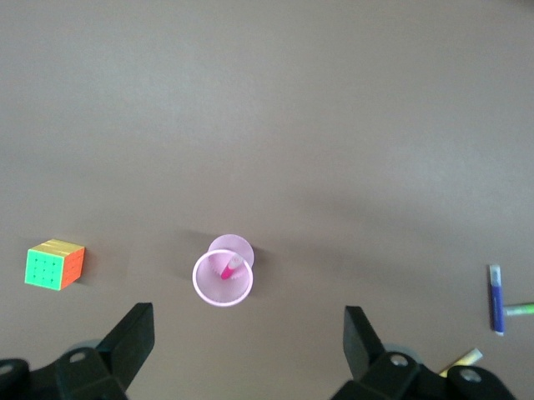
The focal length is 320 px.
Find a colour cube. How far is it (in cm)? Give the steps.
Location: (54, 262)
Edges: (50, 289), (58, 240)
Apparent span = √((58 - 50)² + (289 - 240)²) = 50 px
Physical span ≈ 8.3 cm
Distance from the camera = focal length × physical span / apparent span = 320 × 8.3 / 50 = 53.1 cm
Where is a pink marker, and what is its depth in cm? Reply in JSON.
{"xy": [230, 267], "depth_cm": 56.5}
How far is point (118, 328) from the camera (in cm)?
12.4
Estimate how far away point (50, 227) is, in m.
0.568
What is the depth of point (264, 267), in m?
0.576
